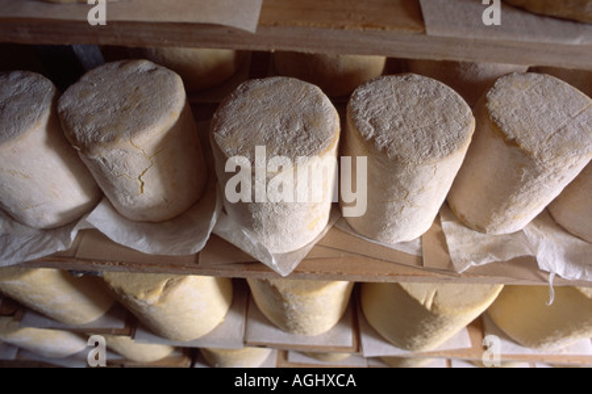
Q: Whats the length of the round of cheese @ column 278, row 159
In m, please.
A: 0.230 m
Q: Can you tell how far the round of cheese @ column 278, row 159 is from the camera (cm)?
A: 68.1 cm
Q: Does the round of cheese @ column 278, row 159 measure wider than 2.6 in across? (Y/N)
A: Y
